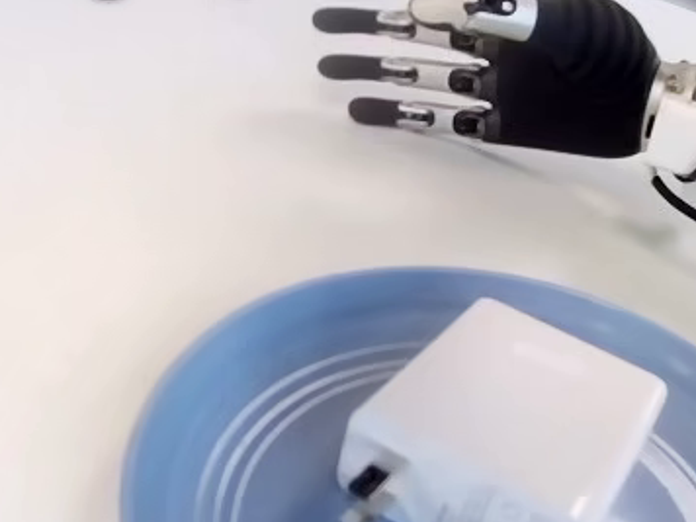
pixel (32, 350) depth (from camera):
0.223 m.
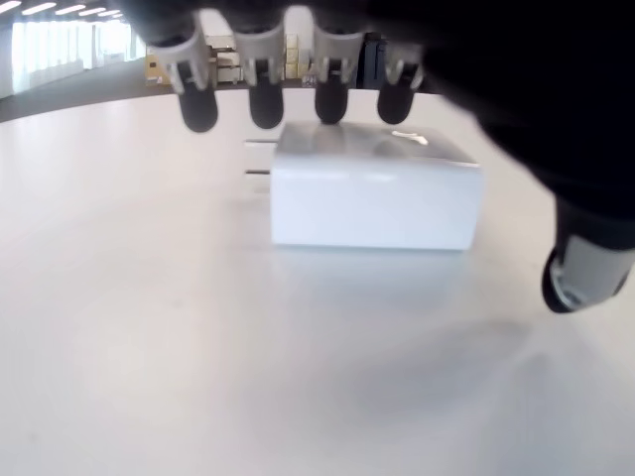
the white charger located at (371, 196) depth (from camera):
0.130 m.
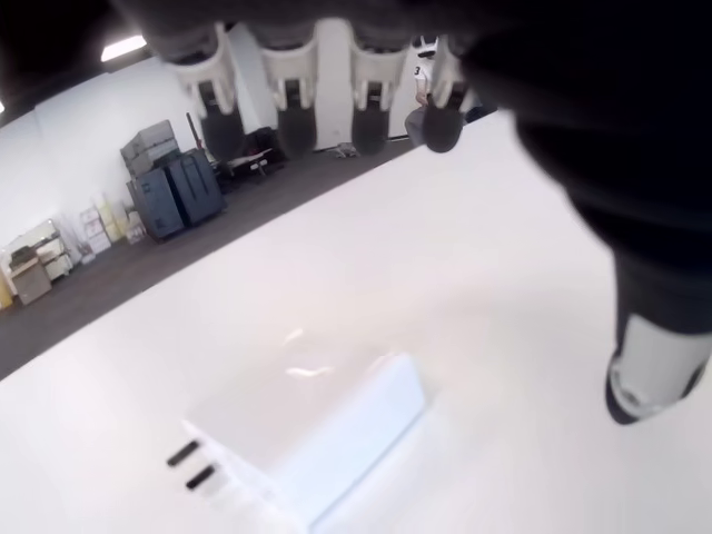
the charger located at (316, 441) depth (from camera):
0.117 m.
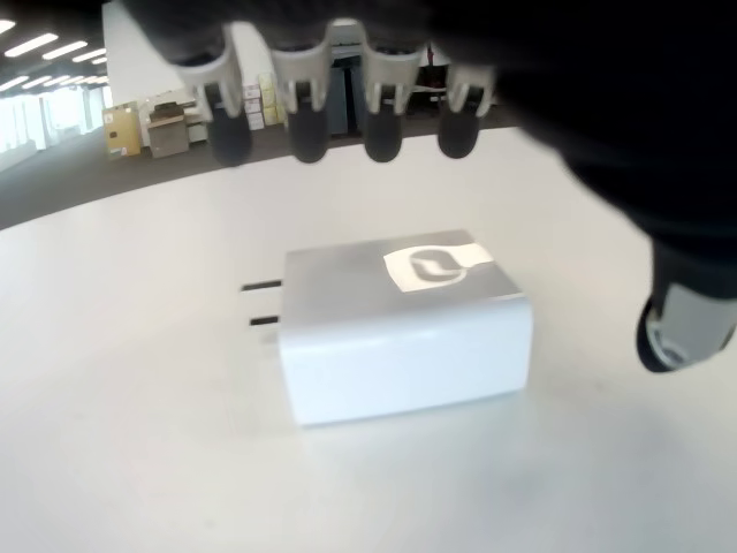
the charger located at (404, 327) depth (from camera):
0.117 m.
